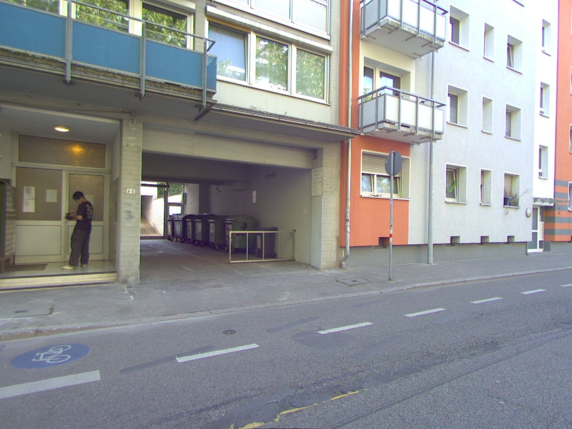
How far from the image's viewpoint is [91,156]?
928cm

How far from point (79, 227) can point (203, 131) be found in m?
3.59

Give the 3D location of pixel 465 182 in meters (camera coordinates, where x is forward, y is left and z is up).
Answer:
(13.37, -6.78, 1.17)

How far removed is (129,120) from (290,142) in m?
4.14

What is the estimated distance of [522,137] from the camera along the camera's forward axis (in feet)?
50.8

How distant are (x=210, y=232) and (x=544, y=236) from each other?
1581 cm

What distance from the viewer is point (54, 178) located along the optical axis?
29.1ft

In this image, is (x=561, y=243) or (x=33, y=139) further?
(x=561, y=243)

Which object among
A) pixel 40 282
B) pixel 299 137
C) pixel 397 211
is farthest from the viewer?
pixel 397 211

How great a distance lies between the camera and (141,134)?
26.5 ft

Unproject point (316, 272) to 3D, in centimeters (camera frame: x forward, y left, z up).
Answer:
(943, -83, -149)

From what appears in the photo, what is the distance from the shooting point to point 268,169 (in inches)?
518

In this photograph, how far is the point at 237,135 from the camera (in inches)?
354

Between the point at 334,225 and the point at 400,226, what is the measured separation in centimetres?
264

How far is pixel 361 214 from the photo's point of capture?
10634 millimetres

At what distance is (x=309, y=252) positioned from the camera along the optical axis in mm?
10495

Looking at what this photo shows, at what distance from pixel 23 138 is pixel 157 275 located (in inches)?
187

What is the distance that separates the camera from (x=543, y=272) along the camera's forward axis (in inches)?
426

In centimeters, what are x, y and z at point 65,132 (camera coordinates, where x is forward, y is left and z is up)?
(875, 549, 197)

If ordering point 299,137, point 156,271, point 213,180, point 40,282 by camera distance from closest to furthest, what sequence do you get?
point 40,282, point 156,271, point 299,137, point 213,180

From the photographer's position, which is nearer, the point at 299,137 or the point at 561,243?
the point at 299,137

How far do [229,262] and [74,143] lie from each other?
5064mm

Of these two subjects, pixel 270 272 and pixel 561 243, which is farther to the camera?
pixel 561 243
